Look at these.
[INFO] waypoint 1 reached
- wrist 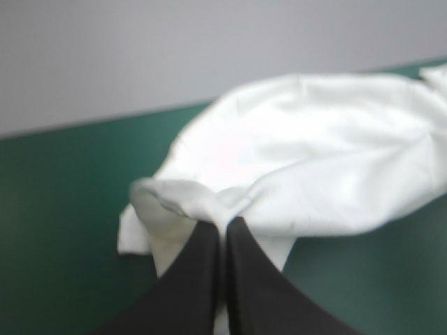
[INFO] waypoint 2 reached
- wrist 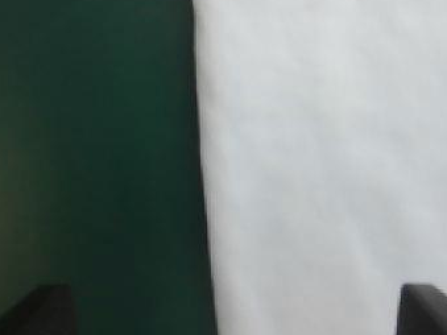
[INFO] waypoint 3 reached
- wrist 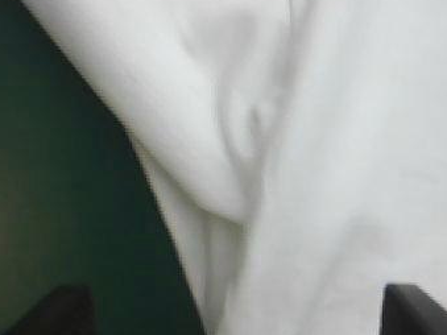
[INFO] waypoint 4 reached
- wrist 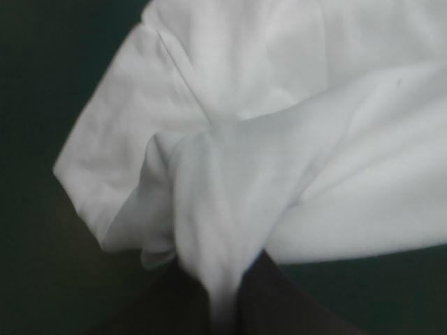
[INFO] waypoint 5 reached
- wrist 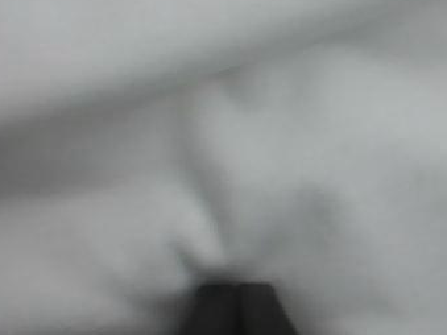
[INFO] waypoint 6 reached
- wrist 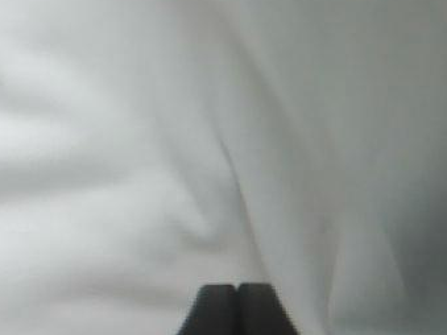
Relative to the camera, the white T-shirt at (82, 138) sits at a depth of 19.8cm.
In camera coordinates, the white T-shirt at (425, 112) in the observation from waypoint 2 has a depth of 17.3cm.
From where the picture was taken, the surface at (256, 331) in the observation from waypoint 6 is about 9.7cm away.
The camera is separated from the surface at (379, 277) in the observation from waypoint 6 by 21.6cm.
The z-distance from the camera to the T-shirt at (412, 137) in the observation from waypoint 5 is 12.2cm.
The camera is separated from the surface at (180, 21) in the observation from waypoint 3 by 23.1cm.
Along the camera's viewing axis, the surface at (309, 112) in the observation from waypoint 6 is 20.9cm out.
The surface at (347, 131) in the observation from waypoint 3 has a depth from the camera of 23.5cm.
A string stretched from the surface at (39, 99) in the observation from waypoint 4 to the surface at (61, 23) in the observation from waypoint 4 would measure 5.1cm.
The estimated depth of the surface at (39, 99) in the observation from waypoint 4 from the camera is 22.8cm.
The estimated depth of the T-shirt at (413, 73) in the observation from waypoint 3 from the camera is 23.9cm.
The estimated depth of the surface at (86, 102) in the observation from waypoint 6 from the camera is 19.8cm.
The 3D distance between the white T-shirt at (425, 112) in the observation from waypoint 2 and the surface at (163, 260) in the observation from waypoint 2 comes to 8.1cm.
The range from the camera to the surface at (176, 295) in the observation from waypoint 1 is 7.2cm.
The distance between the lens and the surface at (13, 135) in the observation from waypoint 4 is 23.1cm.
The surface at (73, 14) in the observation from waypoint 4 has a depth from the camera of 22.4cm.
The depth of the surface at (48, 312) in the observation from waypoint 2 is 10.4cm.
